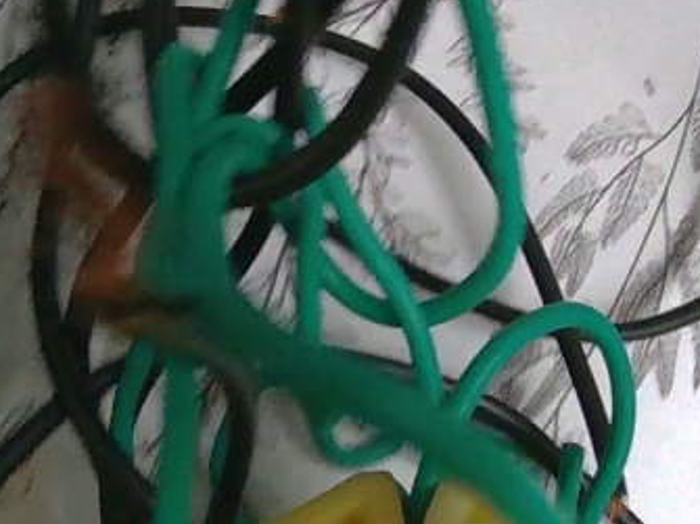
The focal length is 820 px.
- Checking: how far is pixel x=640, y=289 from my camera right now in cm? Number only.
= 13.3
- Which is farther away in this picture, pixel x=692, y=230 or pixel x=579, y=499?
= pixel x=692, y=230
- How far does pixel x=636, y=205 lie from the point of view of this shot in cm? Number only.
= 13.7
